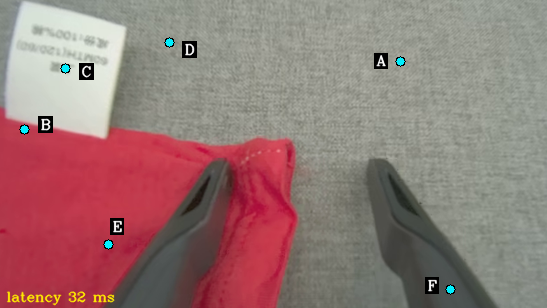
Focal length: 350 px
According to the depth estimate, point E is 3.7in from the camera.
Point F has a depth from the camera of 2.6in.
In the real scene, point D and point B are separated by 2.0in, point to point.
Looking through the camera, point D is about 4.5in away.
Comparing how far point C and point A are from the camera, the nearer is point C.
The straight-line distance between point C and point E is 1.9in.
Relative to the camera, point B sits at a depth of 3.9in.
